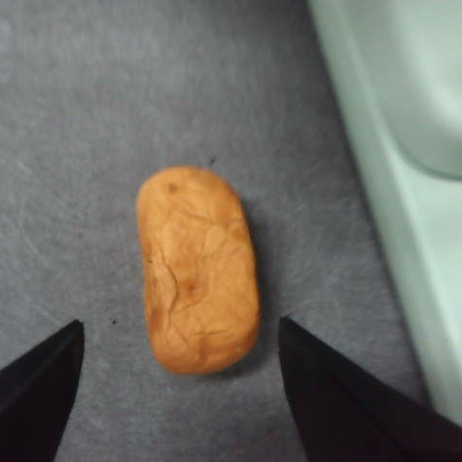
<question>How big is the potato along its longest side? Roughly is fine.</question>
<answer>89 mm</answer>
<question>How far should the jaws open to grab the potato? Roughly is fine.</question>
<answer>46 mm</answer>
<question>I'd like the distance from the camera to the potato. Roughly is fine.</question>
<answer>174 mm</answer>
